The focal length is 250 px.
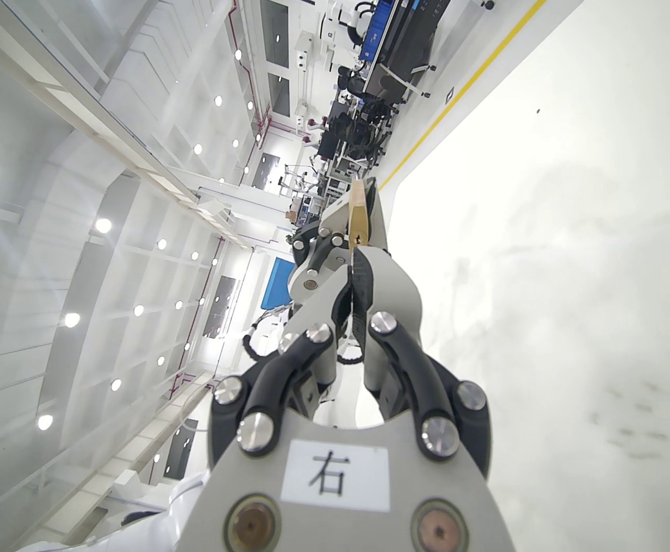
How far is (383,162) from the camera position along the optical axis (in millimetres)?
4243

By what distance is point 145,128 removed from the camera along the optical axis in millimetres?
3251

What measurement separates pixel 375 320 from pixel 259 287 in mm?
6476

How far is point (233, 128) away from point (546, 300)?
6767mm

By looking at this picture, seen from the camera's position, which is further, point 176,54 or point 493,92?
point 176,54

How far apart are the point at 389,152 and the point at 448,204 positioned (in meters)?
4.039

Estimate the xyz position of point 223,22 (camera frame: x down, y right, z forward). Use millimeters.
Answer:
(-4125, -1958, 3937)

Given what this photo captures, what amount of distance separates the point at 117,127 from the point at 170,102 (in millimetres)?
1322

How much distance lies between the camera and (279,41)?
5.036 metres

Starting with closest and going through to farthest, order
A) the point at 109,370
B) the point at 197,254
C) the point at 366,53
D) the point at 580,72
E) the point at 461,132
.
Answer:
the point at 580,72 < the point at 461,132 < the point at 366,53 < the point at 109,370 < the point at 197,254

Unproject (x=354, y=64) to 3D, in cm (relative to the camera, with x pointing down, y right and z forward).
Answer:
(-330.8, 27.0, 400.5)

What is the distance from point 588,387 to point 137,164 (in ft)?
14.529

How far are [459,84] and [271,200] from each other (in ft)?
12.635

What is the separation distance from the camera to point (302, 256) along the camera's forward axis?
0.216 metres

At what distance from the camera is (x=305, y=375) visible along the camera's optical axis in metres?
0.079

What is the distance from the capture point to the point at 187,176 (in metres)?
4.193

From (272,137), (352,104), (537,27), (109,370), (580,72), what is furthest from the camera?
(272,137)

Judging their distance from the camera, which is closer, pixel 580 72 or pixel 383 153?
pixel 580 72

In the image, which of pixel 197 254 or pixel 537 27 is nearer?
pixel 537 27

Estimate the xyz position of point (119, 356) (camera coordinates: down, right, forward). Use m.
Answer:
(1.536, -3.645, 3.913)

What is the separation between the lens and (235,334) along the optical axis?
5996mm

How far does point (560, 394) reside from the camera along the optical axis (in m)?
0.171

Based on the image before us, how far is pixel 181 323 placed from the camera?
18.722 ft
